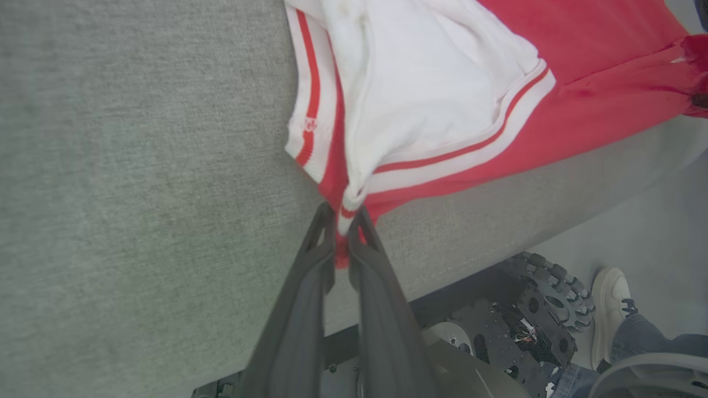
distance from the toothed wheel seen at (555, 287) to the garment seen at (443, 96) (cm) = 49
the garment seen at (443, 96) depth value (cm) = 13
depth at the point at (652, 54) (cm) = 22
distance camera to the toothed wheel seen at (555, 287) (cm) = 46
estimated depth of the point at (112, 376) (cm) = 12
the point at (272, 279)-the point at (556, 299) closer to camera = point at (272, 279)
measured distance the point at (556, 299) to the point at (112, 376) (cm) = 57
